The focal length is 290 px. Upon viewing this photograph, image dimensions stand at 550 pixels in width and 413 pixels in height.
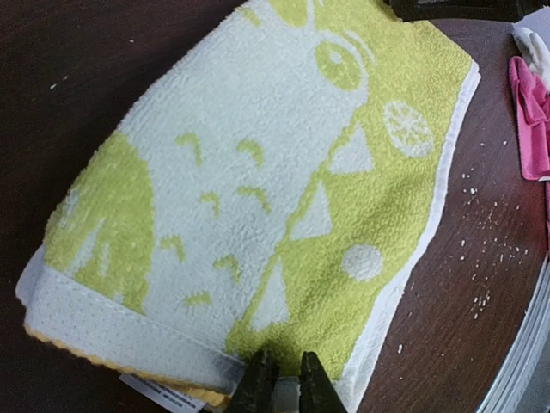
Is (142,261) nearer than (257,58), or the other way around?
(142,261)

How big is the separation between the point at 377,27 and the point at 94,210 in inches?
6.16

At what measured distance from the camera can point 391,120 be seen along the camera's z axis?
122mm

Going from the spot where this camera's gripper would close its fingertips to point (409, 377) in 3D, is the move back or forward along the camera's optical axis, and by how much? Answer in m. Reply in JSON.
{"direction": "forward", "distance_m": 0.044}

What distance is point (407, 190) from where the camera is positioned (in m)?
0.116

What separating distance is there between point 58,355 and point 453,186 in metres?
0.218

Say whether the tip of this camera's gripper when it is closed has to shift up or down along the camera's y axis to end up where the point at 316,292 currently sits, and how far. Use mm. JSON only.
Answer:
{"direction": "up", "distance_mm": 27}

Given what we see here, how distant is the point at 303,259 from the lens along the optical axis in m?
0.096

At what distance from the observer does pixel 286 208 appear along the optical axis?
0.313ft

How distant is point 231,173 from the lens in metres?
0.087

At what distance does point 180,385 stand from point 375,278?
0.077 meters

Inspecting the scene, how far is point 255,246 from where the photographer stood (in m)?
0.090

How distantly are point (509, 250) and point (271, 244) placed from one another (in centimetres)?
23.7

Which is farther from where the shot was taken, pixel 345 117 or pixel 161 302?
pixel 345 117

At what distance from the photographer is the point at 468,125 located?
0.597 feet

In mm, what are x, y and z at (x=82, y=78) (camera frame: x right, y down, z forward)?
(-72, -49, 78)

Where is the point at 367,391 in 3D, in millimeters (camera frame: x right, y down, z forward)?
(43, 89, 123)

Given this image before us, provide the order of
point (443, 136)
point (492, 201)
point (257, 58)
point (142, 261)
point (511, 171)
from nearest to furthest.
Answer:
point (142, 261) → point (257, 58) → point (443, 136) → point (492, 201) → point (511, 171)

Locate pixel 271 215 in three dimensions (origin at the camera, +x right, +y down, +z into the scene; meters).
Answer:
(-0.004, 0.000, 0.093)

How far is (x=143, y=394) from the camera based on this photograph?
8.1 cm

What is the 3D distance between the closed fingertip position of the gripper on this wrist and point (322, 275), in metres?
0.035

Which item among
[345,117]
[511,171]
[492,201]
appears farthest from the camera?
[511,171]

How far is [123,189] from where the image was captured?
0.065 metres

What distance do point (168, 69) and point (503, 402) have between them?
1.317 ft

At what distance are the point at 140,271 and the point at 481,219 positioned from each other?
215mm

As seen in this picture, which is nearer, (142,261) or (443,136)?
(142,261)

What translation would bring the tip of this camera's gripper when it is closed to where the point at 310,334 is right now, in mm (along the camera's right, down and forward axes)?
(9, -12, 1)
